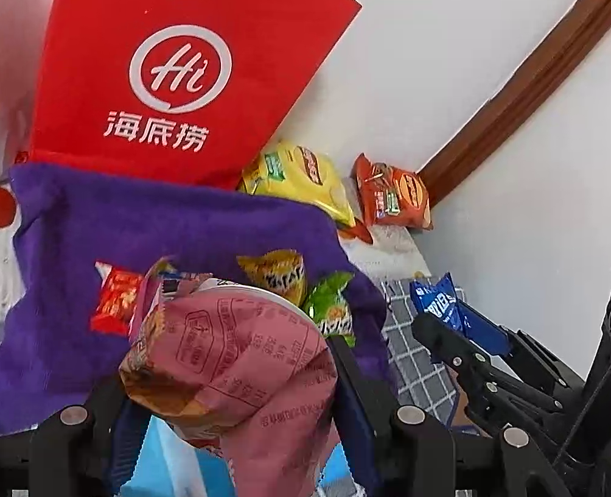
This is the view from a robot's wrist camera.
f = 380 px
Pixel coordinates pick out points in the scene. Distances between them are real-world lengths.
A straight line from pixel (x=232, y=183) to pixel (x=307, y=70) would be 15.0 cm long.
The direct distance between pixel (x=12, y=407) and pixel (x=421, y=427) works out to 23.0 cm.
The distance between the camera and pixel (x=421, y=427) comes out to 7.1 cm.
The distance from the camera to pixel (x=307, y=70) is 30.7 cm.
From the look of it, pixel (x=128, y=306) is 26.1 cm from the camera.
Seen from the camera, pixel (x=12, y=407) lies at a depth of 16.3 cm.
